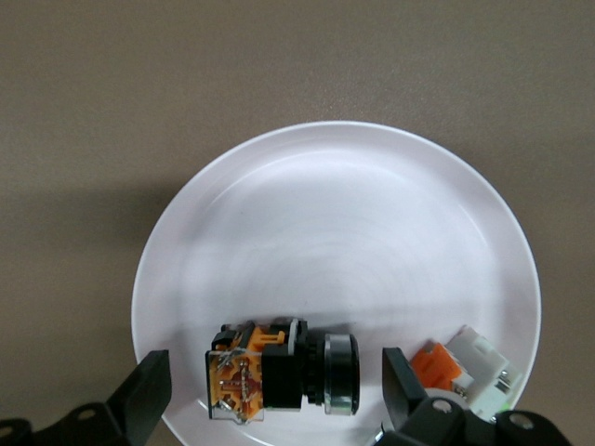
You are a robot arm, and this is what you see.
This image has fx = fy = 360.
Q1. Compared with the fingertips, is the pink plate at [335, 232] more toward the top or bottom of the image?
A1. top

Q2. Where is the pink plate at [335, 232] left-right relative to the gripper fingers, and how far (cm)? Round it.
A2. right: 3

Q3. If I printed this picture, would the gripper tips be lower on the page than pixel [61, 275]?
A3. yes

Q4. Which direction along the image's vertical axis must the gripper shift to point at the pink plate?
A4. up

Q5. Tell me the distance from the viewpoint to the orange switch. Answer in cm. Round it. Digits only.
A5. 15

